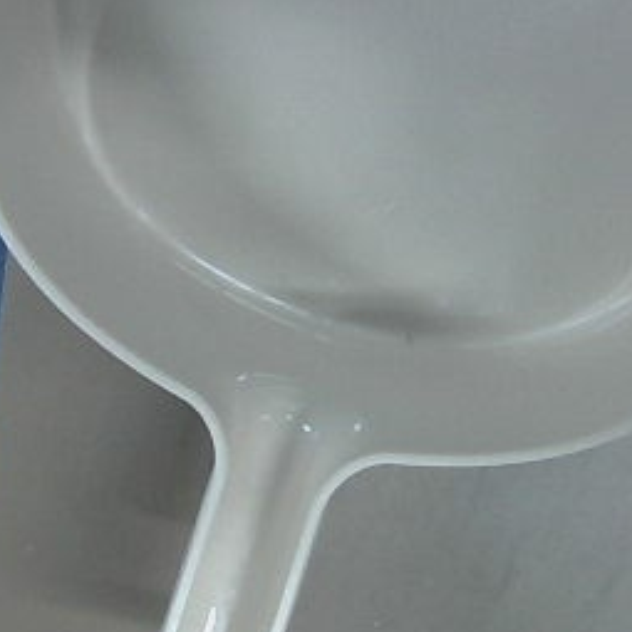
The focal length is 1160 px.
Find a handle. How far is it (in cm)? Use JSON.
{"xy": [286, 457], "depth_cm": 28.8}
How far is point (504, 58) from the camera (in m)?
0.301
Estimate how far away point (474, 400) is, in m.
0.302
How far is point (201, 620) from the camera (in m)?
0.288
